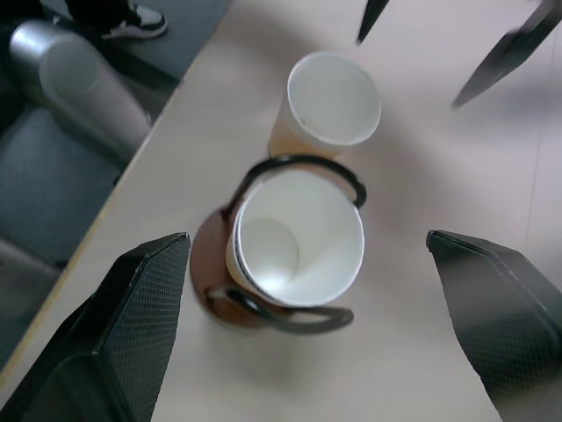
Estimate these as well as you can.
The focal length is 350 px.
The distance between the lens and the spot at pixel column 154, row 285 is 0.076 m.
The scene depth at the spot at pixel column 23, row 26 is 0.348 m.
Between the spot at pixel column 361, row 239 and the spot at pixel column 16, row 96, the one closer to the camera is the spot at pixel column 361, row 239.
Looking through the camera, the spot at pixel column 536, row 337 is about 0.062 m away.
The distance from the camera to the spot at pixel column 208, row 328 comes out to 0.261 m.
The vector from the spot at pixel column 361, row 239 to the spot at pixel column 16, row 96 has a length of 0.395 m.
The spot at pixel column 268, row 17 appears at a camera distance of 0.349 m.
